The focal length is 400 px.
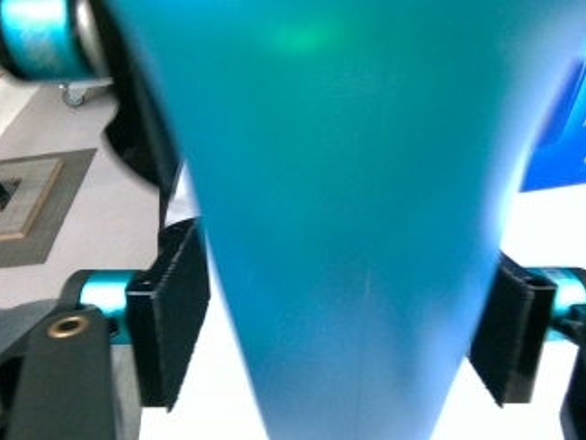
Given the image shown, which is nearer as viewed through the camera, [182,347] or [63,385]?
[63,385]

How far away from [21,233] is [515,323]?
4.523ft

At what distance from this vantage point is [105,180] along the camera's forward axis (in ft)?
4.412

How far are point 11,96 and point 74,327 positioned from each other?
2266mm

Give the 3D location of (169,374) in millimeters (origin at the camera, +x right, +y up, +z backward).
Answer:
(-24, -30, -76)

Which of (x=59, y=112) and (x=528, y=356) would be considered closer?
(x=528, y=356)

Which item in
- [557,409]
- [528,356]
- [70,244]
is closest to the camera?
[528,356]

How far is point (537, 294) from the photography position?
2.86 inches

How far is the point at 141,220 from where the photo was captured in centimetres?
119.4

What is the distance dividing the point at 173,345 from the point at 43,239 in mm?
1294

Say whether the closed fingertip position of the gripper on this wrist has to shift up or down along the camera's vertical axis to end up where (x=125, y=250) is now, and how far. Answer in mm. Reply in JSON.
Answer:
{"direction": "down", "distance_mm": 78}

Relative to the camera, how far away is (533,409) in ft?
0.682

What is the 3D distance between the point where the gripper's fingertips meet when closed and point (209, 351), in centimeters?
16.0

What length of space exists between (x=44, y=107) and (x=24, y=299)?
109.8 centimetres

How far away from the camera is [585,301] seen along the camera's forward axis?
3.04 inches

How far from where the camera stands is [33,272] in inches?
41.94

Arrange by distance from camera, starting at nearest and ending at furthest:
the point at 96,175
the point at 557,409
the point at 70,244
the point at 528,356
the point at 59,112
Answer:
the point at 528,356 < the point at 557,409 < the point at 70,244 < the point at 96,175 < the point at 59,112

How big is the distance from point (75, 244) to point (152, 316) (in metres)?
1.225

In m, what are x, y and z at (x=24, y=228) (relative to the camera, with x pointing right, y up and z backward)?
(-0.816, -0.025, -1.168)

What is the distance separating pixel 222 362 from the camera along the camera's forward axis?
23.8cm

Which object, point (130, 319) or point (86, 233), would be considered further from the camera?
point (86, 233)

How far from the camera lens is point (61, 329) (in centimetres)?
6.4

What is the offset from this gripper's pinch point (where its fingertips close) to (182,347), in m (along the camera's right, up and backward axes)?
(-0.028, -0.018, 0.030)

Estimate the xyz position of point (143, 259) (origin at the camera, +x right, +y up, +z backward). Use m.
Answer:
(-0.414, -0.109, -1.084)

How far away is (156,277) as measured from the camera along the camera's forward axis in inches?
2.95

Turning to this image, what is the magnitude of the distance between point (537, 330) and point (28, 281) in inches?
48.82

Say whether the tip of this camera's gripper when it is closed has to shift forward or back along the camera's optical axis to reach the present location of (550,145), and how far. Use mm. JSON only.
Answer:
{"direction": "forward", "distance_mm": 173}
